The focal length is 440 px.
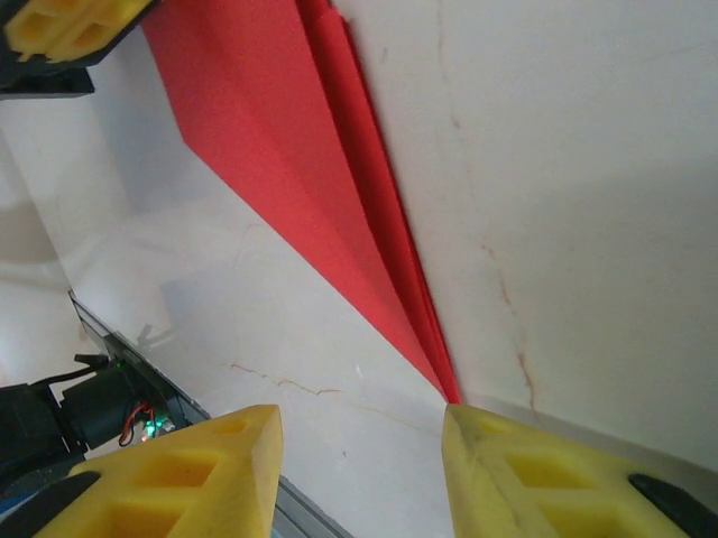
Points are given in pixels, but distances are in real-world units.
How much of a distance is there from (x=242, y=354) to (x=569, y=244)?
0.170m

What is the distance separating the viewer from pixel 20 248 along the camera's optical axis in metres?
0.608

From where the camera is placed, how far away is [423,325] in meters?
0.105

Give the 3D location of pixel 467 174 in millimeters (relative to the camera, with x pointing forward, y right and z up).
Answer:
(84, 21, 18)

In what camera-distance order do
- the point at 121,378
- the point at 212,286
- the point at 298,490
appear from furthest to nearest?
the point at 121,378 → the point at 298,490 → the point at 212,286

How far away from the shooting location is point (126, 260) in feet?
1.042

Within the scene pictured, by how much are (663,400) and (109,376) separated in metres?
0.456

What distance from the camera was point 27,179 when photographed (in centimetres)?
55.1

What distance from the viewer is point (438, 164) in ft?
0.289

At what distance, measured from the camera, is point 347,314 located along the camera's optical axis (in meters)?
0.132

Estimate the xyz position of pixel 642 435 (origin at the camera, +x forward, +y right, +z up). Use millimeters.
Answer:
(78, 51, -30)

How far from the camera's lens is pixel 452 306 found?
0.100 meters

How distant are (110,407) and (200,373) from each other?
18.2 centimetres

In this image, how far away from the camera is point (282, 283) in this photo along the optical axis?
0.155 m

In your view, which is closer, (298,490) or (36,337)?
(298,490)

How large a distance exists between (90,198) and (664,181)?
1.198 feet

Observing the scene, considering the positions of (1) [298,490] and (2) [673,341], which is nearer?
(2) [673,341]

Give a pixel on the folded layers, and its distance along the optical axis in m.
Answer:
(293, 168), 0.121 m
